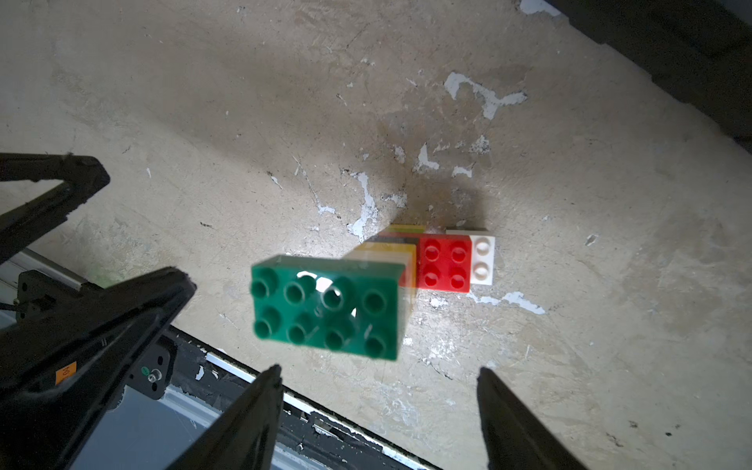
Seen from the wrist camera, the white brick at pixel (482, 261) is offset from the fingertips by 7.4 centimetres to the right.
The along-axis distance from the fingertips to the white brick at pixel (482, 261) works out to 9.4 centimetres.
